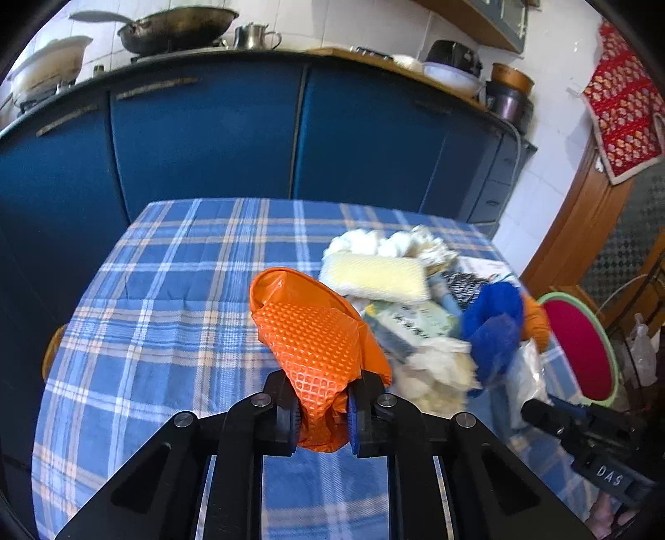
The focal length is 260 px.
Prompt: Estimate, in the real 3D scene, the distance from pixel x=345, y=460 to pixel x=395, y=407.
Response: 9.7 centimeters.

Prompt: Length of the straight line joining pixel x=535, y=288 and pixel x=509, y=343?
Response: 132.9 centimeters.

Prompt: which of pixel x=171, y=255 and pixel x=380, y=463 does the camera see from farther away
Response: Pixel x=171, y=255.

